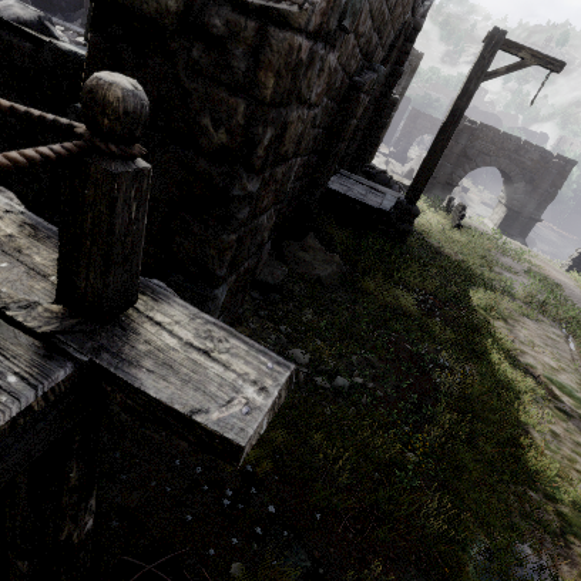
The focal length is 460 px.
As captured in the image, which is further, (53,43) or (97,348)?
(53,43)

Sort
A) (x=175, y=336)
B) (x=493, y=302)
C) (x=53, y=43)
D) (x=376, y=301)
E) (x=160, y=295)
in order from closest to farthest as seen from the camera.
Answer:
(x=175, y=336) → (x=160, y=295) → (x=53, y=43) → (x=376, y=301) → (x=493, y=302)

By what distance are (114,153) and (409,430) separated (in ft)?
14.8

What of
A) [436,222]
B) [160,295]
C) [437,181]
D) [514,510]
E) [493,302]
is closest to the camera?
[160,295]

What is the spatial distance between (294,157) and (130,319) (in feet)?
8.82

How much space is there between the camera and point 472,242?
15.1m

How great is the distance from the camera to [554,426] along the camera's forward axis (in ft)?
19.8

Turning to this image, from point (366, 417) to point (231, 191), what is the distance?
3.01 meters

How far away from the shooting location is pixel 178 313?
1.79 m

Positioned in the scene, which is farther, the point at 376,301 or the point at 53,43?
the point at 376,301

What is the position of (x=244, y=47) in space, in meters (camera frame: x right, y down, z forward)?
(-0.29, -1.47, 2.75)

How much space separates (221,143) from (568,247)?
220 ft

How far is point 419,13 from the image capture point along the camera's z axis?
14.6 meters

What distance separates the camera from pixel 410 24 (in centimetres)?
1349

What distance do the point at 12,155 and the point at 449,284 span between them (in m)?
9.83

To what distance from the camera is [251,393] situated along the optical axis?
159cm

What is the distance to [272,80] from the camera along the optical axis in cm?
278

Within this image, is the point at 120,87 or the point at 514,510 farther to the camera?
the point at 514,510

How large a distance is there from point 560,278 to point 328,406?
48.7 ft

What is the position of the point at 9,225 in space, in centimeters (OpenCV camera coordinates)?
(-116, -27, 182)

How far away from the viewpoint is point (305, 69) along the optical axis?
313cm

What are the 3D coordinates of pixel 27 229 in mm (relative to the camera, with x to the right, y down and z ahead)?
(-1097, -251, 1841)

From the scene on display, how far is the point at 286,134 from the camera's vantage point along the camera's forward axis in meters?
3.42
